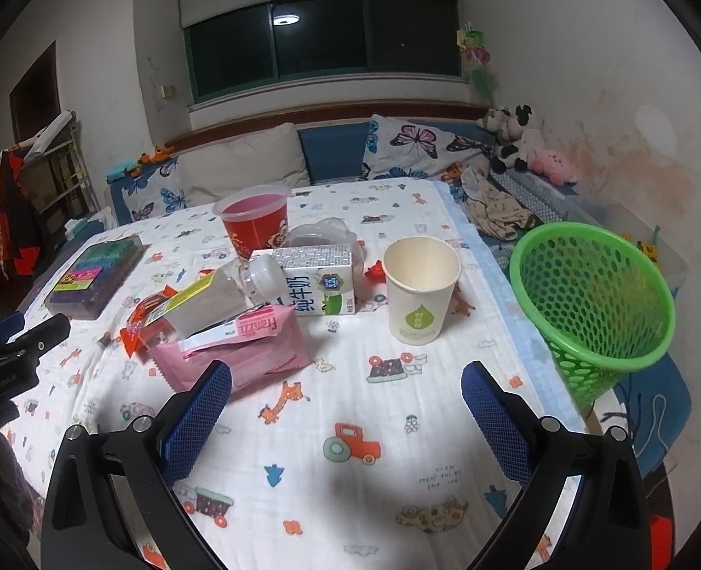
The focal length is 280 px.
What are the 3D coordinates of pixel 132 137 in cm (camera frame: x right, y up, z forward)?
(-128.7, 86.8, 113.4)

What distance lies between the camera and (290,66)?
156.7 cm

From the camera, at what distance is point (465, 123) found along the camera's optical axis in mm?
1192

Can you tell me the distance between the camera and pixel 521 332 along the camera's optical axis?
255 mm

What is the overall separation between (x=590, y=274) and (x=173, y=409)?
21.85 inches

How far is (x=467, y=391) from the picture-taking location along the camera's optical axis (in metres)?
0.101

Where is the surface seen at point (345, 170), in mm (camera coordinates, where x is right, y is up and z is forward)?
(-21, 534, 1255)

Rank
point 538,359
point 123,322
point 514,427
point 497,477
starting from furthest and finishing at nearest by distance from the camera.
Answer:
point 123,322 > point 538,359 > point 497,477 > point 514,427

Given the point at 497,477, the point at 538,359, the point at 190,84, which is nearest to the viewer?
the point at 497,477

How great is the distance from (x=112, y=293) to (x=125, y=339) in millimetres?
188

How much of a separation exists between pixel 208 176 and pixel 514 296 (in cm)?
124.0

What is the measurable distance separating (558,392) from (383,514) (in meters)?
0.184

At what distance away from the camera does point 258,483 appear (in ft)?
0.550

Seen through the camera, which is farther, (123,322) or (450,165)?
(450,165)

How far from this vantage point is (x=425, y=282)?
273 mm

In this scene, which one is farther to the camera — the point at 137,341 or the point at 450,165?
the point at 450,165

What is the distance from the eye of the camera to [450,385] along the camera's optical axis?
226 mm

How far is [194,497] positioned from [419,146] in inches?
50.93

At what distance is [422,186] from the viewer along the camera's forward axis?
57.3cm

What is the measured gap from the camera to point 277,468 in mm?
179

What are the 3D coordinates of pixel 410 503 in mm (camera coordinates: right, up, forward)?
(43, -153, 153)

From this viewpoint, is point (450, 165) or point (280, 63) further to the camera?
point (280, 63)

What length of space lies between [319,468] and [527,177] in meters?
1.275
